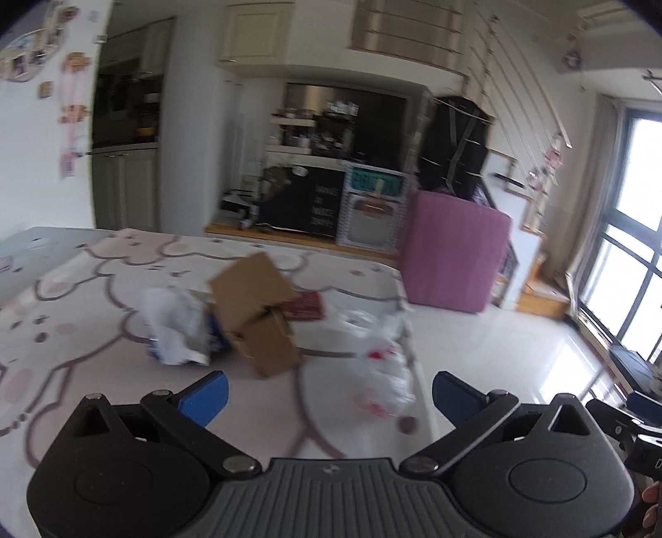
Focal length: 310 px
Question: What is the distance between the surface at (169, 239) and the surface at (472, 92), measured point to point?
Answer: 2.05 m

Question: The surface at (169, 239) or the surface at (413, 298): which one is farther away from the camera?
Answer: the surface at (413, 298)

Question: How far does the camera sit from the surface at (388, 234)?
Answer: 2.14 m

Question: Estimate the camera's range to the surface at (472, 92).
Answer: 1.60 m

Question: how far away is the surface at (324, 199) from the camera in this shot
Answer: 2.14 m

